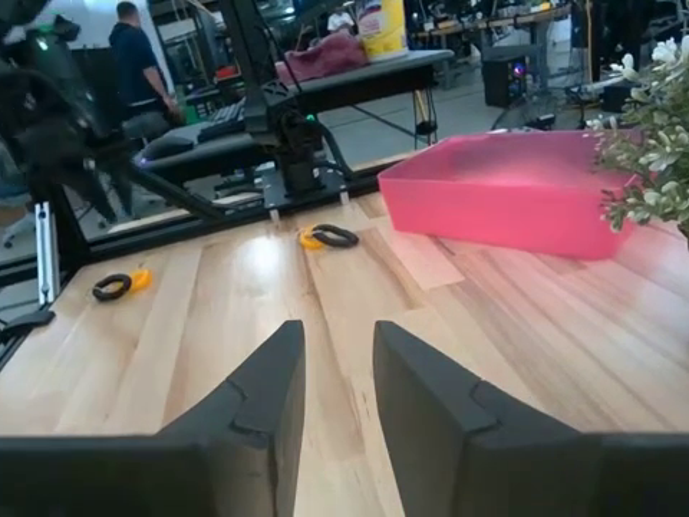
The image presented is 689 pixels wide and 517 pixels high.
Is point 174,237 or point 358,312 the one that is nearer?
point 358,312

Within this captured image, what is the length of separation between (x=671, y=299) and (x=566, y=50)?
519.8 centimetres

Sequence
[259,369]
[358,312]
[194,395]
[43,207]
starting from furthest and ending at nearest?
1. [43,207]
2. [358,312]
3. [194,395]
4. [259,369]

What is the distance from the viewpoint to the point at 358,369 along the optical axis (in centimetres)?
35.0

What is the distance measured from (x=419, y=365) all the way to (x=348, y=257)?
44.4cm

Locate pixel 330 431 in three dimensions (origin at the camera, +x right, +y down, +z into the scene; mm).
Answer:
(-9, 111, 298)

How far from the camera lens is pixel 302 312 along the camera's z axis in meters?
0.44

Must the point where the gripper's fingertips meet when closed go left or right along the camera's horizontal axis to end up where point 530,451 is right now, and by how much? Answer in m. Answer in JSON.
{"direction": "right", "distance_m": 0.020}

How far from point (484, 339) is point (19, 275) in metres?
0.66

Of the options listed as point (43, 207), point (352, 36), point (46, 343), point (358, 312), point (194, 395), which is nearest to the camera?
point (194, 395)

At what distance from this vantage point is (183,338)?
17.06 inches

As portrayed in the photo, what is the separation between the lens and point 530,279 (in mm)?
420

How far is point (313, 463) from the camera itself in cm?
27.8

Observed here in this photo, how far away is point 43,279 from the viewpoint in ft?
1.90

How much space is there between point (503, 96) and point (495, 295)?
496.9cm

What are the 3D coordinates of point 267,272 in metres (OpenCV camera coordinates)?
(-0.090, 0.016, 0.533)

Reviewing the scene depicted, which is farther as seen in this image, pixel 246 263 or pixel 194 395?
pixel 246 263

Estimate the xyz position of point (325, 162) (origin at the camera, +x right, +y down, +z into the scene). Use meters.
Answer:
(-0.032, -0.148, 0.725)

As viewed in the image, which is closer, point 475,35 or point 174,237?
point 174,237

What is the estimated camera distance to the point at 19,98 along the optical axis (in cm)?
54.8

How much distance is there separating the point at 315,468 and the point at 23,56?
49.1 centimetres

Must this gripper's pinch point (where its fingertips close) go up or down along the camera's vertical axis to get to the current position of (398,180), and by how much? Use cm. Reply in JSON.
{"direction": "up", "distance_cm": 10.6}

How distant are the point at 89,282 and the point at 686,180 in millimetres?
634

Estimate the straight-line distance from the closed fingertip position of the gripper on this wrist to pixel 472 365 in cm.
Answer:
24.7

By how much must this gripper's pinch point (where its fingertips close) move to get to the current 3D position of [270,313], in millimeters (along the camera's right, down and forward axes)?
(-71, 34, 334)

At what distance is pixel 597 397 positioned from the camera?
0.29 metres

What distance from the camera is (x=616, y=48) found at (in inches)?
161.19
